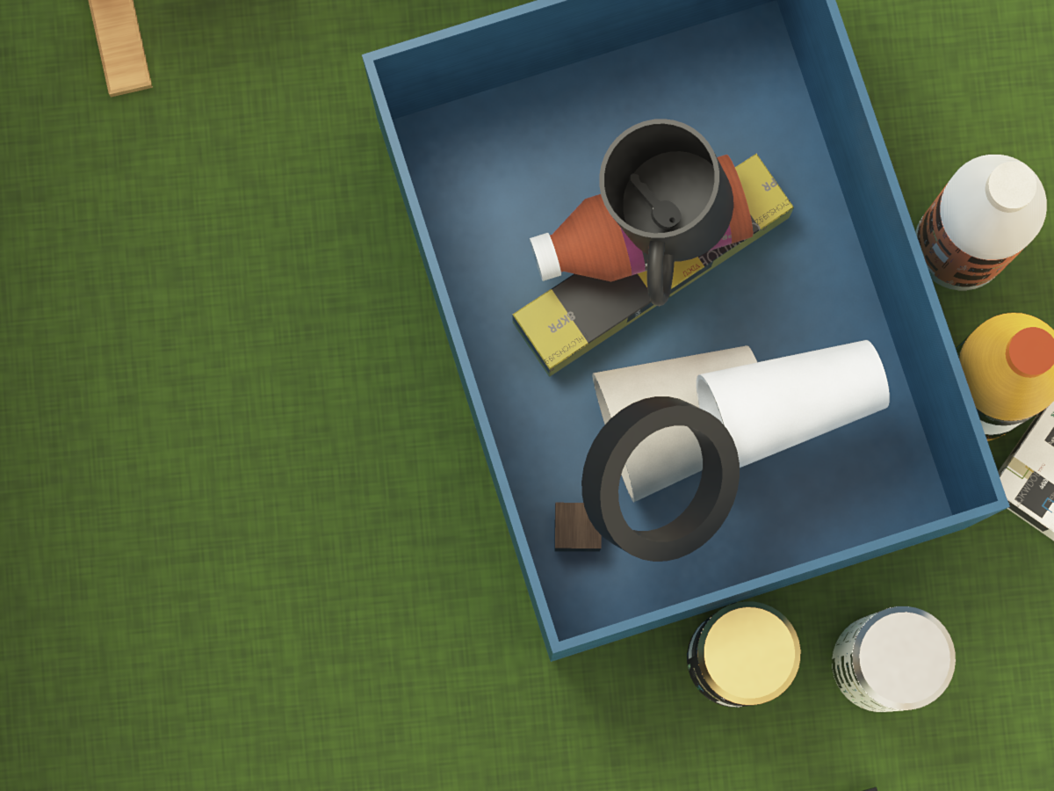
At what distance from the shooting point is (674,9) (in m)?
1.796

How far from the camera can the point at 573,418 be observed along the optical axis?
71.69 inches

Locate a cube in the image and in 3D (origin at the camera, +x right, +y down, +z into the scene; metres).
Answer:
(574, 529), at (0.032, 0.091, 1.780)

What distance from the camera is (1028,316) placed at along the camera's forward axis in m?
1.688

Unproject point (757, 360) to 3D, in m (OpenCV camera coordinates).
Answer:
(0.160, -0.024, 1.826)

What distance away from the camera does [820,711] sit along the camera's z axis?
1.798m

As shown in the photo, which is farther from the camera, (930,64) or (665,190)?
(930,64)

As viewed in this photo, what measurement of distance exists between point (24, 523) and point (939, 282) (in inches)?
25.80

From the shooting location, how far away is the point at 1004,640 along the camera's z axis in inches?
71.03

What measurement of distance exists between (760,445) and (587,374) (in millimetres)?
182

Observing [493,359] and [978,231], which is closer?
[978,231]

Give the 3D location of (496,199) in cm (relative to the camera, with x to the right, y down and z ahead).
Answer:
(-2.1, -13.7, 184.1)

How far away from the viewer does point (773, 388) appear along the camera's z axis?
1.683 metres

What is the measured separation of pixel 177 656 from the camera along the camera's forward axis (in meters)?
1.803

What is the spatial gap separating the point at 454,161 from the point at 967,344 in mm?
391

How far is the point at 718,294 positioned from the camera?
6.012 feet

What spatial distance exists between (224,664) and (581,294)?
0.351 meters

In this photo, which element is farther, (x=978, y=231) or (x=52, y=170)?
(x=52, y=170)
